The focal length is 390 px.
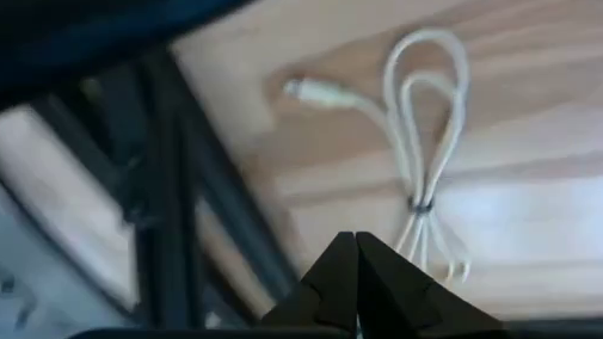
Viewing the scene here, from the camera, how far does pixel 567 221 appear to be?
0.696 ft

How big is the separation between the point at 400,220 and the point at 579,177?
9.7cm

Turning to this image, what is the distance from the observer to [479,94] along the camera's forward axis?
171 mm

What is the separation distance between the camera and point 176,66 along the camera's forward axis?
180mm

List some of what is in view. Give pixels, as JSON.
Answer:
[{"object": "cable", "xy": [422, 146]}]

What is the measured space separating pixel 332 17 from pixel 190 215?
0.10 m

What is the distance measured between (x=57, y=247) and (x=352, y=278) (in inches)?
13.00

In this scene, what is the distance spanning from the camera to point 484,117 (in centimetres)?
17.8

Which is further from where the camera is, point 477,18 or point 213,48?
point 213,48

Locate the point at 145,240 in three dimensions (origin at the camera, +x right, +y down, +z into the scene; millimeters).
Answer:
(-62, 28, 156)

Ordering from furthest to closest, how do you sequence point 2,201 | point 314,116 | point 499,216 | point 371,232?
1. point 2,201
2. point 371,232
3. point 499,216
4. point 314,116

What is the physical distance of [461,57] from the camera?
16.1 centimetres

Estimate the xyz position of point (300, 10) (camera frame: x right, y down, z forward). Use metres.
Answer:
(0.000, -0.065, 0.161)

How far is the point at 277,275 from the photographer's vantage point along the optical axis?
274 millimetres

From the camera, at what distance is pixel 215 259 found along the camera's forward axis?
0.28 meters

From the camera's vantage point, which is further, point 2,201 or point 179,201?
point 2,201

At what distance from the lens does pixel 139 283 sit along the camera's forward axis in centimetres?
15.6

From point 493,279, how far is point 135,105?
247mm
